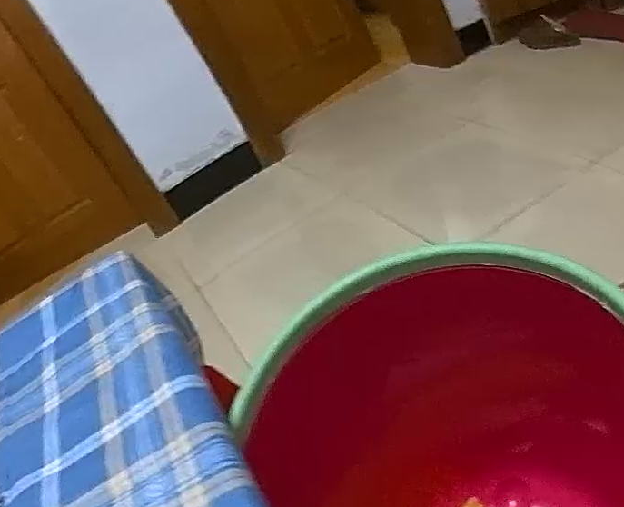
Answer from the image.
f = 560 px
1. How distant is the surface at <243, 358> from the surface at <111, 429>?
~3.0 ft.
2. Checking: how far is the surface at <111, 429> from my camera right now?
~1.0 ft.
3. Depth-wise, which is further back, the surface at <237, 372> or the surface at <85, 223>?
The surface at <85, 223>.
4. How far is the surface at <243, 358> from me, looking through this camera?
~4.0 ft.
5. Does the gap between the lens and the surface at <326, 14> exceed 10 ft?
No.
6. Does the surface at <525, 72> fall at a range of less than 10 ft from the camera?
Yes.
